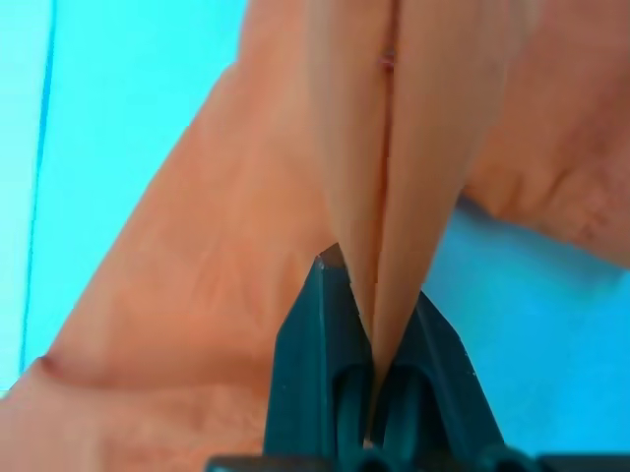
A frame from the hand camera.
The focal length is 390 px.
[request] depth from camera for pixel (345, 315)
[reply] Close to 0.066 m.
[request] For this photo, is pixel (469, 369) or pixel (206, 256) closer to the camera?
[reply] Going with pixel (469, 369).
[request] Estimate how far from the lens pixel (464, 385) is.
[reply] I'd estimate 0.061 m.
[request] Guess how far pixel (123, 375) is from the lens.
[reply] It's roughly 0.127 m from the lens.
